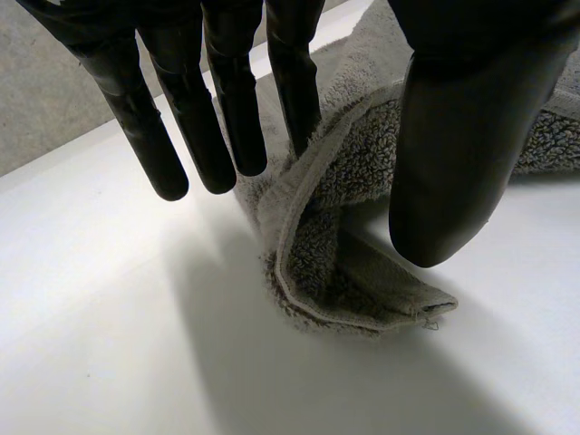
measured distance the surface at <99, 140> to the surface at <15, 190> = 129 millimetres
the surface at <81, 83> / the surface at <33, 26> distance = 96 millimetres
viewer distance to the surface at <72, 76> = 594 millimetres
